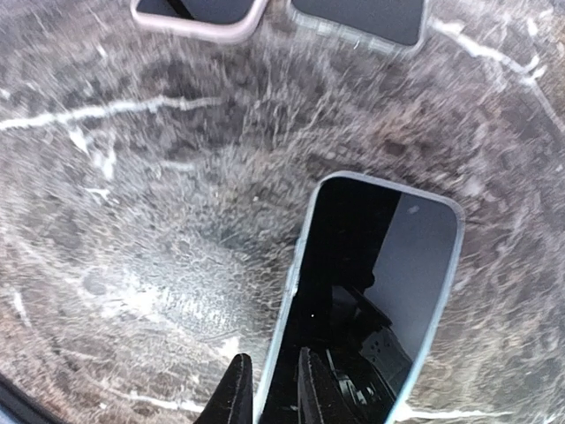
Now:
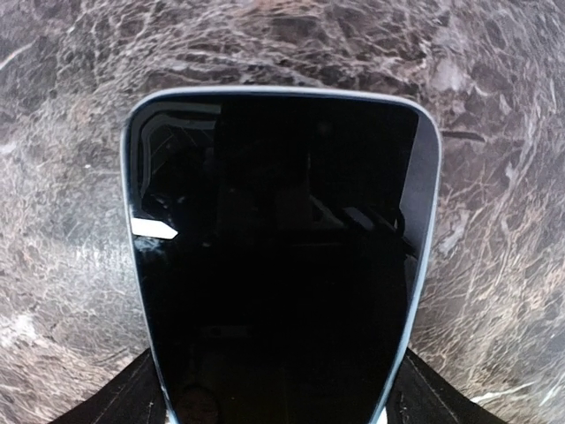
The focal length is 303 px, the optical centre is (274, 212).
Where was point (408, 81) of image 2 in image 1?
[450, 188]
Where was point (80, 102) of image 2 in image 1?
[259, 154]
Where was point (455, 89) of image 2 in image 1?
[476, 194]
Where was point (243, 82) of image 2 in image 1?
[365, 173]
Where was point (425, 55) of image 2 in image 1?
[461, 173]
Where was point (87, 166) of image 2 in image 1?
[256, 198]
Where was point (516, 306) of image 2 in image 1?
[501, 339]
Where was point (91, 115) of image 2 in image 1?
[266, 166]
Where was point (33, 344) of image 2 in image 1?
[141, 319]
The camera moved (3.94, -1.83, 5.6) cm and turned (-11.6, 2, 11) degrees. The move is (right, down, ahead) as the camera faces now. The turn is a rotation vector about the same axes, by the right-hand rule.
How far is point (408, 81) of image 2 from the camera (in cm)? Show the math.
In image 1: (450, 188)
Lens distortion: too large to triangulate
Depth by eye ≈ 7.5 cm
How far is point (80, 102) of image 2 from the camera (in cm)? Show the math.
In image 1: (259, 154)
Lens distortion: too large to triangulate
Depth by eye ≈ 7.5 cm
